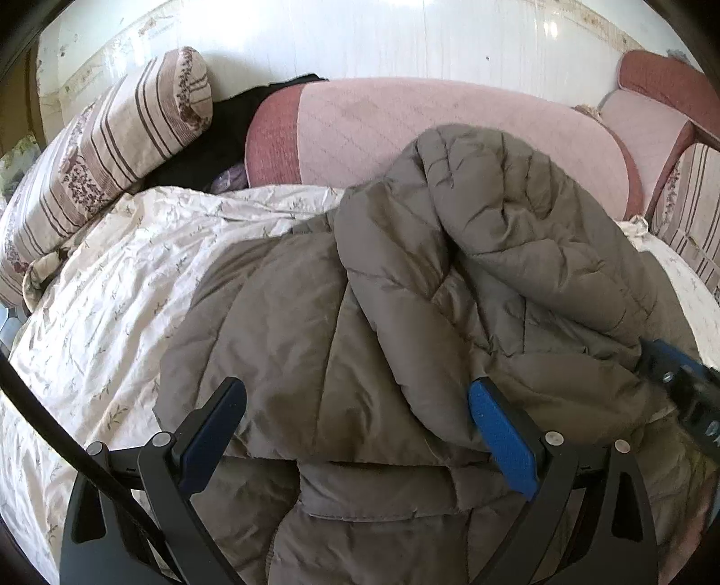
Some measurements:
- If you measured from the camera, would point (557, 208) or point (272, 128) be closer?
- point (557, 208)
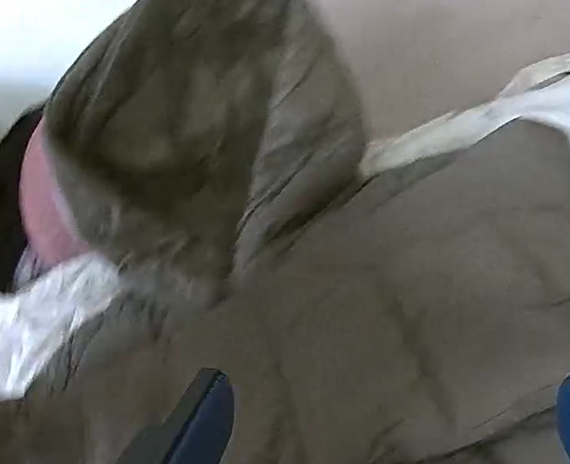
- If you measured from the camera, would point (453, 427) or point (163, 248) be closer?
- point (453, 427)
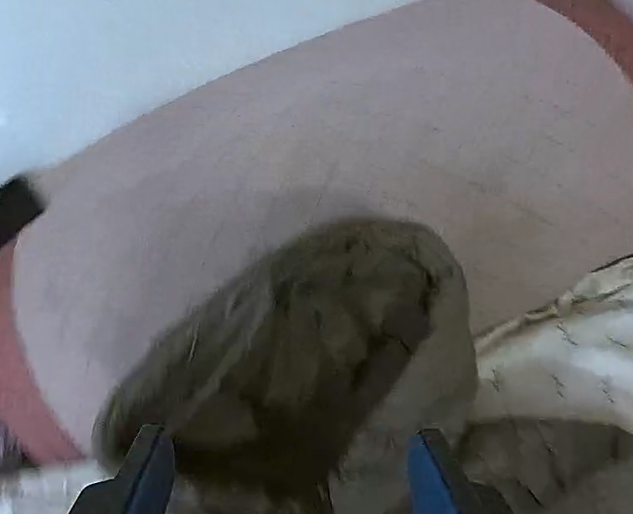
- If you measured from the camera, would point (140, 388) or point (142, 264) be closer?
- point (140, 388)
